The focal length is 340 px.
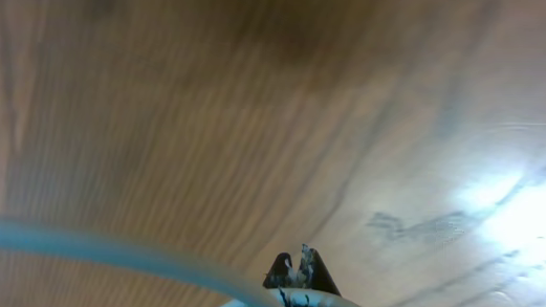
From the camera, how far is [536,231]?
134 millimetres

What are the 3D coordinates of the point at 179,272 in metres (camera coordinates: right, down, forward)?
(-0.056, 0.073, 0.207)

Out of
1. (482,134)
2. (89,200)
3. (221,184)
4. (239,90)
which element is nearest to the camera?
(482,134)

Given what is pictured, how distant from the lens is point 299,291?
0.07 metres

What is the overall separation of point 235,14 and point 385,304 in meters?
0.16

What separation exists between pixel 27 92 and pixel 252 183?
13.3cm

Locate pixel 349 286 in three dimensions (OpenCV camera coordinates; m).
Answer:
(0.040, 0.070, 0.174)

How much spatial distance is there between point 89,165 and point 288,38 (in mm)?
136

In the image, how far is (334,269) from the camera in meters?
0.17

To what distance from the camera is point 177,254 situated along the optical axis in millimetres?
202

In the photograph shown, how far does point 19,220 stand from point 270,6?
0.734 feet

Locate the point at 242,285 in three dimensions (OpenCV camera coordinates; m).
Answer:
(-0.017, 0.077, 0.196)

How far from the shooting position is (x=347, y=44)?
0.431 ft

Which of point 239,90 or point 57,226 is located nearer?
point 239,90

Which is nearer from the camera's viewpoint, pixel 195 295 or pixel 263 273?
pixel 263 273

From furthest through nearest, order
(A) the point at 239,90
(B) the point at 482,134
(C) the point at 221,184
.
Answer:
(C) the point at 221,184 → (A) the point at 239,90 → (B) the point at 482,134

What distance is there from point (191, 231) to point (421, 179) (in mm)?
125

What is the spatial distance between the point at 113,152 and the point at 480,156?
0.18m

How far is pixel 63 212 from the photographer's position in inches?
8.63

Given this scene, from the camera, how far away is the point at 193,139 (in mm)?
169

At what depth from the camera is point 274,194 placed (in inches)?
6.56

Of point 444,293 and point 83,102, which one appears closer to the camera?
point 444,293

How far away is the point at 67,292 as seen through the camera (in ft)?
0.83
